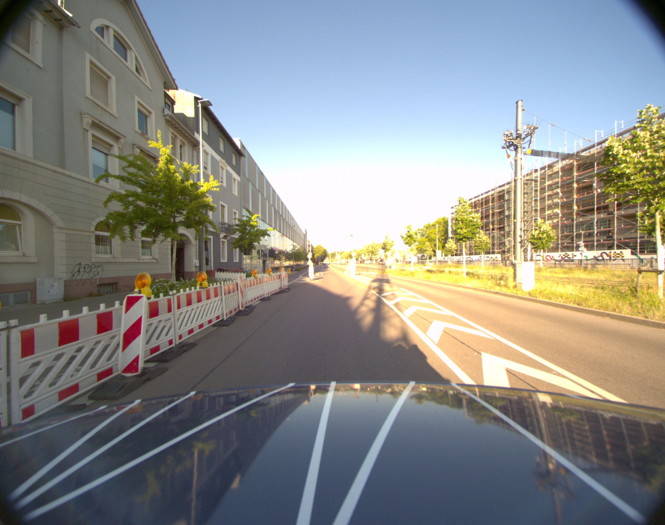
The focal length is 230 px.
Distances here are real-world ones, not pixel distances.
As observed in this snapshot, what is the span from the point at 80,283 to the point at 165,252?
550 cm

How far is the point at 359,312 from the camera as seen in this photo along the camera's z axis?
305 inches

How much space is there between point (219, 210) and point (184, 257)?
6.78 metres

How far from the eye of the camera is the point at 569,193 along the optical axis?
45.8 metres

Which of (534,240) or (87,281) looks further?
(534,240)

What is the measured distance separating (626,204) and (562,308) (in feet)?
13.3

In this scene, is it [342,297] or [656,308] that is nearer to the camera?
[656,308]

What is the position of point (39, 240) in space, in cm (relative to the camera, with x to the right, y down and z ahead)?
(-1083, -89, 859)

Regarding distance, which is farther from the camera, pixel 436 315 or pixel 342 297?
pixel 342 297

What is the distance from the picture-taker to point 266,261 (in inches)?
1696

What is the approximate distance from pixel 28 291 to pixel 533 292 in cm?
1860

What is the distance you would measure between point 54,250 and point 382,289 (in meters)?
14.1

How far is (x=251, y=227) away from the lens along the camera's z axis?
20.5 m

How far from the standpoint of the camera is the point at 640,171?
22.3 feet

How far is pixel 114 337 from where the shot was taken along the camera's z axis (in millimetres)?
2984

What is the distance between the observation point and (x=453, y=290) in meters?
12.5

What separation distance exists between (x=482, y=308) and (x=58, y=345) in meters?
9.48

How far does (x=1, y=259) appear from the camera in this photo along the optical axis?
771 centimetres

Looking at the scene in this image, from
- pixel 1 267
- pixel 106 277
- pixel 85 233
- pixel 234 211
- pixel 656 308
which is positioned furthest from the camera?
pixel 234 211

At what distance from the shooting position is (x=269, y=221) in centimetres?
4432

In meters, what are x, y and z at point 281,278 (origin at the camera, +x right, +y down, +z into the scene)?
(-2.96, 0.72, 13.11)

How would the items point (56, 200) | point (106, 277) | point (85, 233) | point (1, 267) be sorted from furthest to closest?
1. point (106, 277)
2. point (85, 233)
3. point (56, 200)
4. point (1, 267)

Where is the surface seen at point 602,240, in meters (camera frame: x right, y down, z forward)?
(44.23, -3.98, 38.47)
